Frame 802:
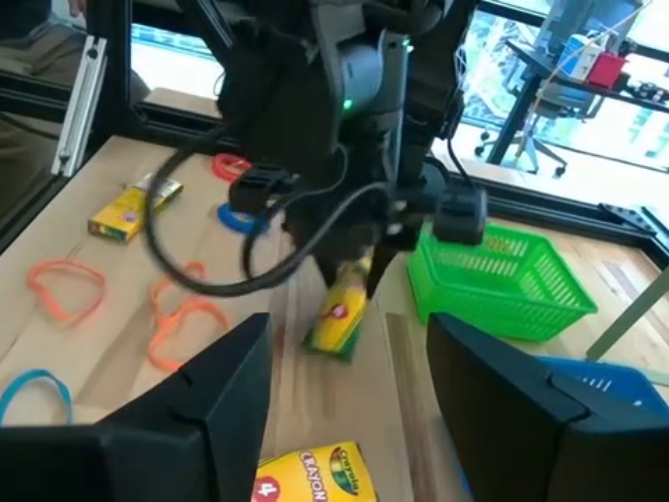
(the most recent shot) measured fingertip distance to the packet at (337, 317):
23.3 cm
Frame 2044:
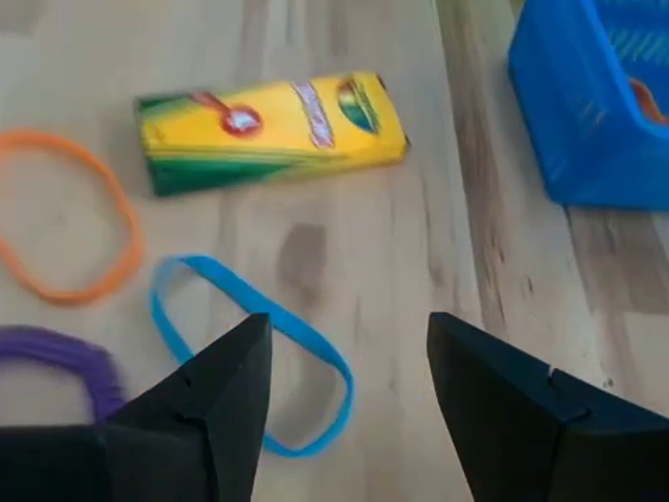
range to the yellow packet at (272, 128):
16.6 cm
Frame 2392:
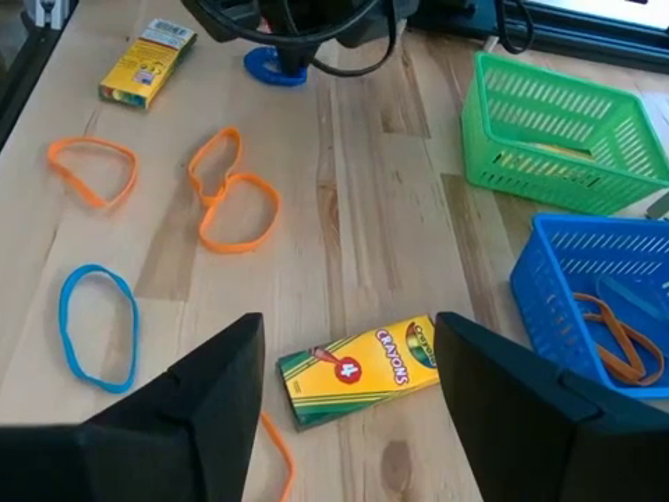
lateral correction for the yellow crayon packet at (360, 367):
right 1.4 cm
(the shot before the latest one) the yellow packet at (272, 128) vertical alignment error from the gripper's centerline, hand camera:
up 3.9 cm
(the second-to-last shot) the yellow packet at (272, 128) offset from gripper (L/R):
left 2.7 cm
